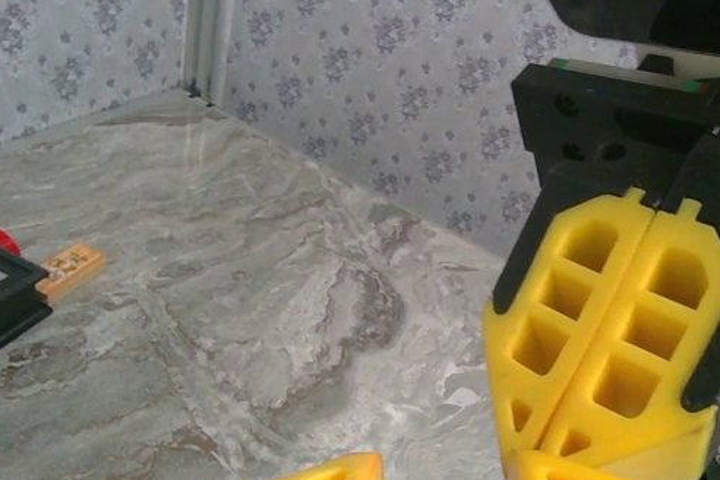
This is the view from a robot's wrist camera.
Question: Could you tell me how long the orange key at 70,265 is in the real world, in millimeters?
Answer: 54mm

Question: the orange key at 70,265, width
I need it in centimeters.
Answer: 3.2cm

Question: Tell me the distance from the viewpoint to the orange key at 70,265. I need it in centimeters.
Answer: 46.1cm

